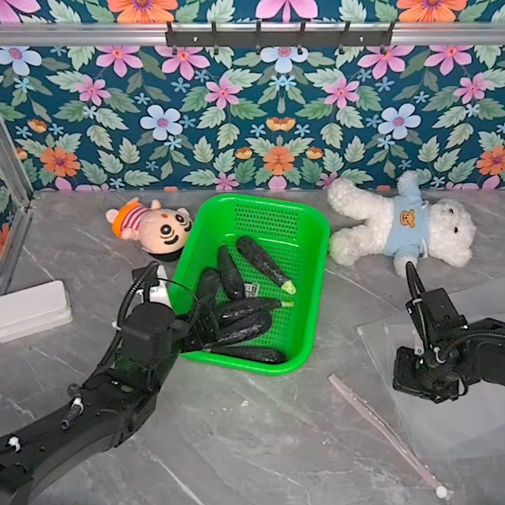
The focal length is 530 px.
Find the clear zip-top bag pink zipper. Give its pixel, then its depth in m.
(403, 445), 0.861 m
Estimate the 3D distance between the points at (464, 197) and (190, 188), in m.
0.639
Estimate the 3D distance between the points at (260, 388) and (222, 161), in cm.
51.7
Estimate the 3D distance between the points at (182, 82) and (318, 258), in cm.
43.4
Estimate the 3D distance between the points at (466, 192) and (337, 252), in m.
0.422
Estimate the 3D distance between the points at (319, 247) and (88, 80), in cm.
55.6
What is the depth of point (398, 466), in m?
0.848
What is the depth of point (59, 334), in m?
0.999
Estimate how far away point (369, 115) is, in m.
1.106
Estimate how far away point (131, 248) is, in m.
1.109
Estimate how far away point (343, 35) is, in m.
0.933
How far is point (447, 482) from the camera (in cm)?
83.1
